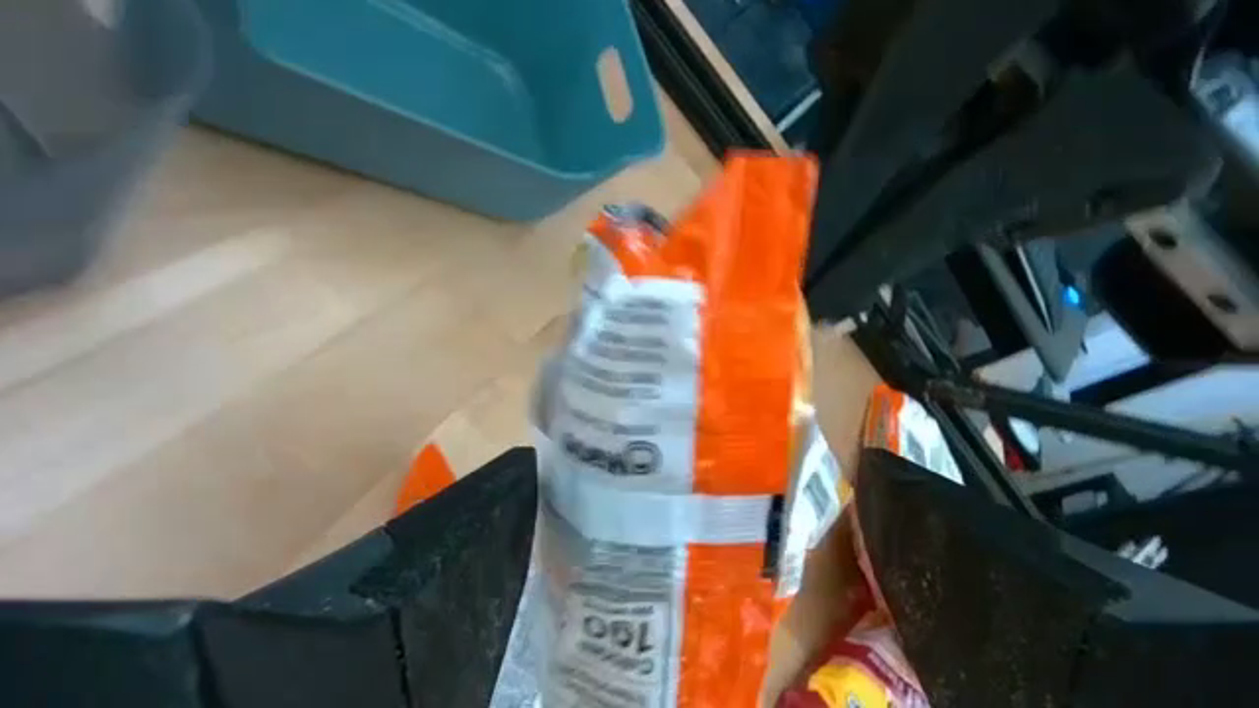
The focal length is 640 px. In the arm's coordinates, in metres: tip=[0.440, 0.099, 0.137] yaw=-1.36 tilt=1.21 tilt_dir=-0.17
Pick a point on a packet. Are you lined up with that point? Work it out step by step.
Packet: pixel (689, 471)
Going straight down, the gripper lands at: (694, 472)
Offset right in the image: about -0.009 m
Offset up in the image: about -0.006 m
Image right, in the arm's axes = (cos(yaw), sin(yaw)) = (cos(-1.36), sin(-1.36)) = (0.209, -0.978)
Image up, in the arm's axes = (-sin(yaw), cos(yaw)) = (0.978, 0.209)
Move = offset right * image right + offset up * image up = -0.009 * (0.209, -0.978) + (-0.006) * (0.978, 0.209) = (-0.008, 0.008) m
Target = tip + move = (0.440, 0.099) + (-0.008, 0.008) = (0.432, 0.107) m
Distance to move = sqrt((-0.008)^2 + 0.008^2) = 0.011 m
Lined up (within 0.02 m)? 0.011 < 0.02, so yes
